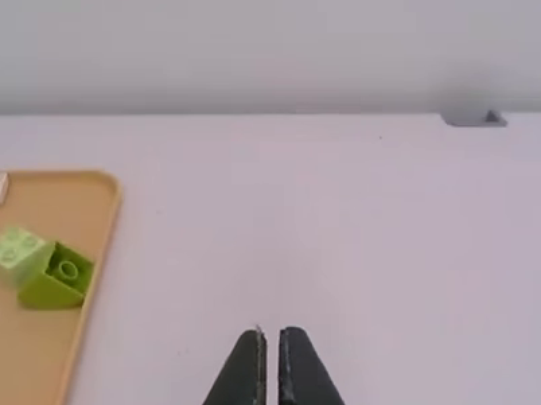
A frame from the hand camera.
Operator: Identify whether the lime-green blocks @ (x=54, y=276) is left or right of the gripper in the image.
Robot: left
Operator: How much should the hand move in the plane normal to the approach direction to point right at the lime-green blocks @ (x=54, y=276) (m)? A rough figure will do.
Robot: left 0.13 metres / down 0.13 metres
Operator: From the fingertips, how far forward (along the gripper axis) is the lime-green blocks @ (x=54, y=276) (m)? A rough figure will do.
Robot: 0.20 metres
